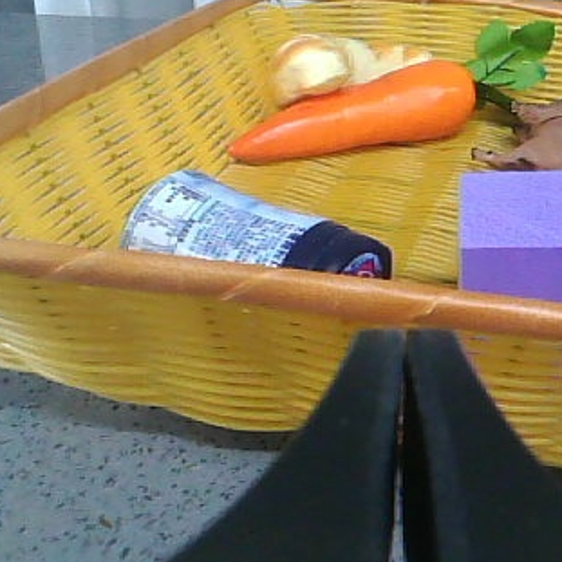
Is the orange carrot less than 7 centimeters wide from edge to edge? Answer yes or no.
yes
Is the yellow basket at (0, 217) to the right of the orange carrot or to the left of it, in the image?
left
From the camera's point of view, does the purple block at (559, 235) need to move closer or farther to get to the orange carrot?
farther
Relative to the orange carrot, tell me if the purple block at (559, 235) is right or left in the image.
right
Seen from the camera, does the yellow basket at (0, 217) appear farther or closer than the orange carrot?
closer
